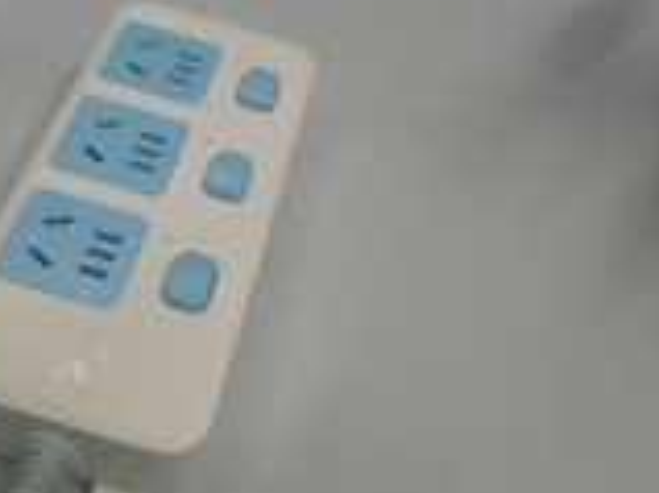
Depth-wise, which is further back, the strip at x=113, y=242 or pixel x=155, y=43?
Pixel x=155, y=43, I'd say.
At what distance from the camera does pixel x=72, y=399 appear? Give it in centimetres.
Maybe 20.3cm.
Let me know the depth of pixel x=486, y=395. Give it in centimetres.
Close to 27.3cm.
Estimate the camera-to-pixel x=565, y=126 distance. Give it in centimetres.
Maybe 37.1cm.
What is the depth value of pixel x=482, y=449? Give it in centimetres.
Roughly 25.9cm.
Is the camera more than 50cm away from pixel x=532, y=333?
no
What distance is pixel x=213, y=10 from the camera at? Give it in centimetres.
The depth is 36.9cm.
